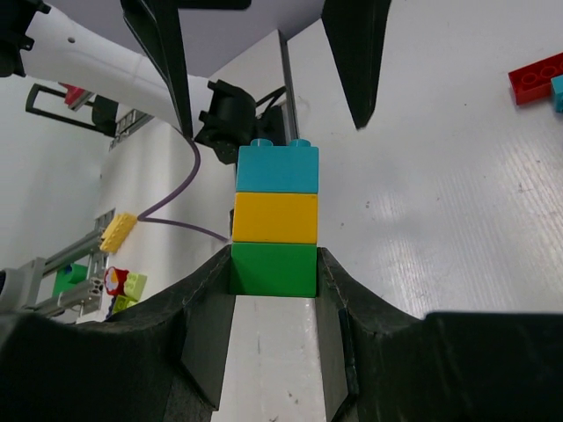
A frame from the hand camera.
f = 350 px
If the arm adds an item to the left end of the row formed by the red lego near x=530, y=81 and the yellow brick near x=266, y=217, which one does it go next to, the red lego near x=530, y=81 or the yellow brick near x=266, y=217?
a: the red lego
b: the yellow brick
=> b
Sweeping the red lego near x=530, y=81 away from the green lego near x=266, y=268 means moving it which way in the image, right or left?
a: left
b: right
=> b
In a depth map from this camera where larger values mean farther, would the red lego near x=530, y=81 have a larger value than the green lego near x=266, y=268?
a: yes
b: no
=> a
